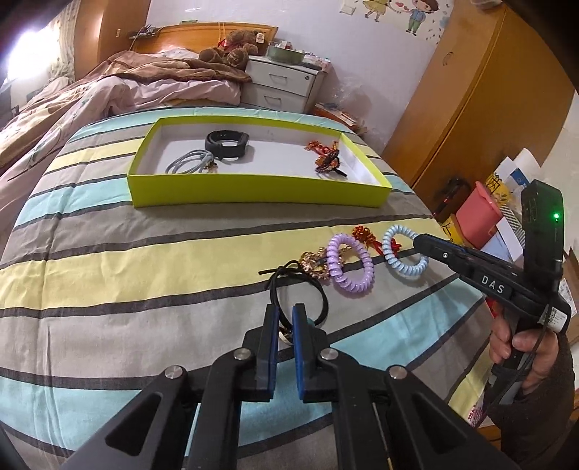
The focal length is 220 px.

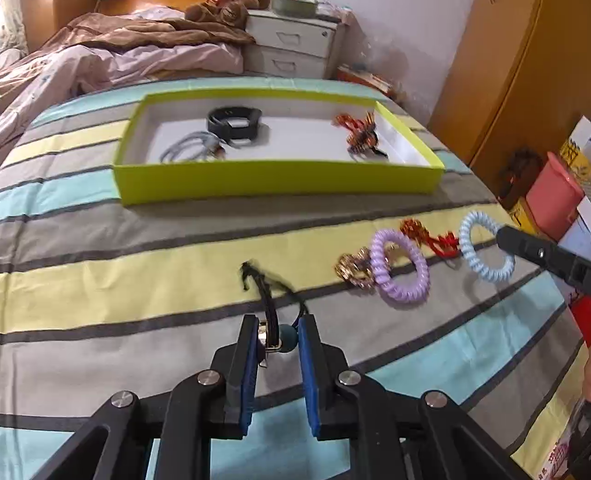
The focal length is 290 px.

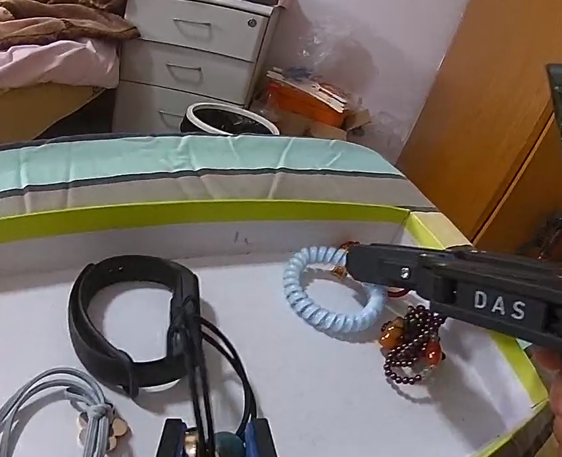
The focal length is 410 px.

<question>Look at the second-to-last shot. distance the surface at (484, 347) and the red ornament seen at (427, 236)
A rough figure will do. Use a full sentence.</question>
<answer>From the surface at (484, 347) to the red ornament seen at (427, 236) it is 10cm.</answer>
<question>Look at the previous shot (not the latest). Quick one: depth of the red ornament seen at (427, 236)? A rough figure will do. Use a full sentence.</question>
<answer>From the lens, the red ornament seen at (427, 236) is about 21cm away.</answer>
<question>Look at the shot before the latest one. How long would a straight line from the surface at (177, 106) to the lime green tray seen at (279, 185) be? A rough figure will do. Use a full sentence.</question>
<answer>The direct distance between the surface at (177, 106) and the lime green tray seen at (279, 185) works out to 17cm.</answer>
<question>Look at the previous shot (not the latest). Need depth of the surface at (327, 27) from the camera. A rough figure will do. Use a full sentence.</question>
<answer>Along the camera's viewing axis, the surface at (327, 27) is 92cm out.</answer>
